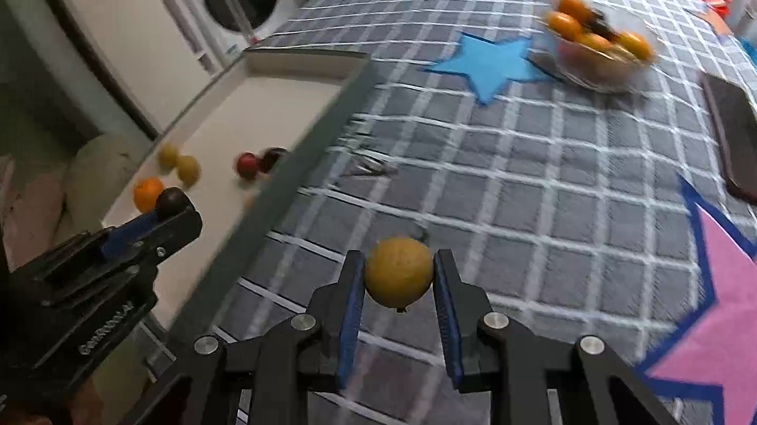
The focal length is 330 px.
Q1. How wide does the hand have to open to take the yellow-brown round fruit? Measure in cm.
A1. 2.4 cm

Q2. Of the two, the yellow-brown round fruit and the checked grey tablecloth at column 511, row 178, which is closest to the camera?
A2. The yellow-brown round fruit

Q3. At what distance from the camera does the blue star appear? Measure in cm.
A3. 29.7 cm

